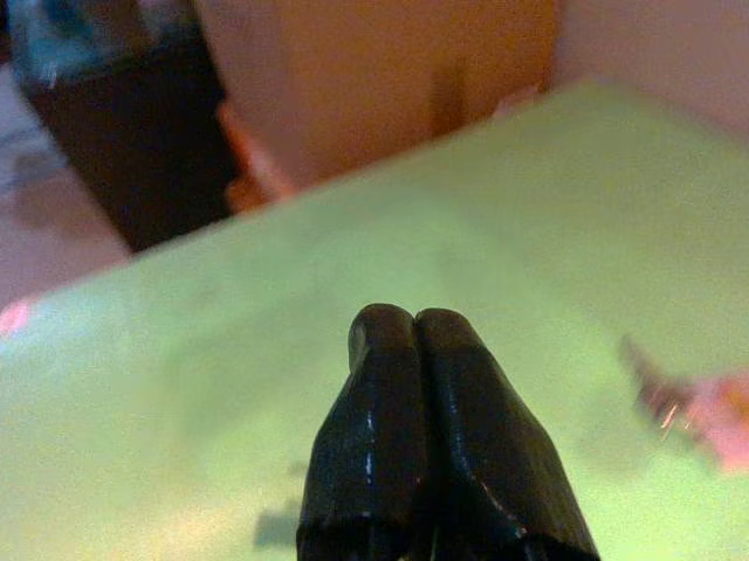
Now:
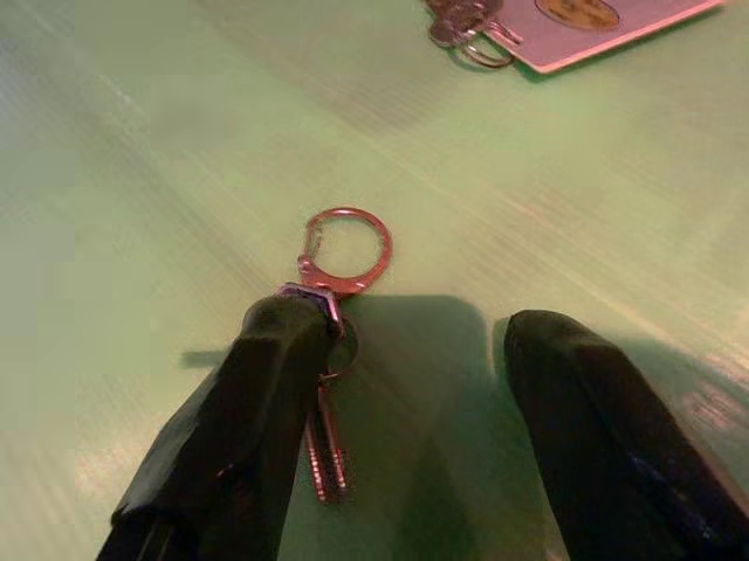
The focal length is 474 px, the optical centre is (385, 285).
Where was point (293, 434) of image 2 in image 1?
on the gripper
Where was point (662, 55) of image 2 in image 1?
out of view
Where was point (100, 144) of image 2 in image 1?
hidden
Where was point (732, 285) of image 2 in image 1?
out of view
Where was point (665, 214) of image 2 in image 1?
out of view
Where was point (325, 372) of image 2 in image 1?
out of view
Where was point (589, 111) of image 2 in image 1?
out of view
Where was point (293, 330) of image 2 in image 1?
on the gripper
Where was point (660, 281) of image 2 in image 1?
out of view
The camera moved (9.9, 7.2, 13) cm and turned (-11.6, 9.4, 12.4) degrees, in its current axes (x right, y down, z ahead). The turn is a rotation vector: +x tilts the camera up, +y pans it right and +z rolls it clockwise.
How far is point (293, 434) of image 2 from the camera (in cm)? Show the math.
Same point in image 1: it moves with the camera, so can't triangulate
Depth ≈ 8.6 cm
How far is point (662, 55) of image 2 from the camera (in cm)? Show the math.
Same point in image 1: out of view, so can't triangulate
Depth ≈ 14.7 cm
